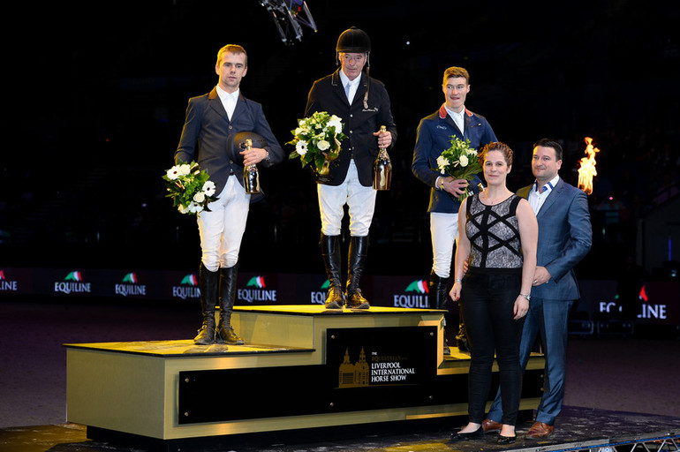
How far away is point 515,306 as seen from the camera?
6.82m

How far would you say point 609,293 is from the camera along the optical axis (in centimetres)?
1752

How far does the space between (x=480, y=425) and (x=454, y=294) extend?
1.01 meters

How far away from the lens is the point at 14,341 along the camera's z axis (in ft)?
50.9

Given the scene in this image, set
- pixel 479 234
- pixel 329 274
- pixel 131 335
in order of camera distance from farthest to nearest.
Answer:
pixel 131 335
pixel 329 274
pixel 479 234

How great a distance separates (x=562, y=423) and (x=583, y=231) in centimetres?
176

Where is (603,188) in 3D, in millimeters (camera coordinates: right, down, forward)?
(5891, -839, 21672)

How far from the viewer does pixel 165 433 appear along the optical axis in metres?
6.55

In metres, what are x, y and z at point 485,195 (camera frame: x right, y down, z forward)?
(1.06, -0.22, 7.06)

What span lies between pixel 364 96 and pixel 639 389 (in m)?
5.30

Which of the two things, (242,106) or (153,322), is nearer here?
(242,106)

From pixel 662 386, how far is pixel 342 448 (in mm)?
5893

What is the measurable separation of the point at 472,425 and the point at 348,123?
2650 millimetres

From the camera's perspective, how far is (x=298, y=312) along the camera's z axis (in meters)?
7.64

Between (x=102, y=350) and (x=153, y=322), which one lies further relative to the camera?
(x=153, y=322)

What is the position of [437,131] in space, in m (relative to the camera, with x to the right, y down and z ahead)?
(0.83, -0.81, 8.24)

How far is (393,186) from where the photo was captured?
23125 millimetres

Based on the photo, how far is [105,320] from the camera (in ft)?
63.5

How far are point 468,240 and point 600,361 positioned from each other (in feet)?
24.7

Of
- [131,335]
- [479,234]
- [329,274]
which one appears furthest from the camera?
[131,335]

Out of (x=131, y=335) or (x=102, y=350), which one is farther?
(x=131, y=335)

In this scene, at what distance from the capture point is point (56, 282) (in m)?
24.9

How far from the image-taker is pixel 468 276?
6977 mm
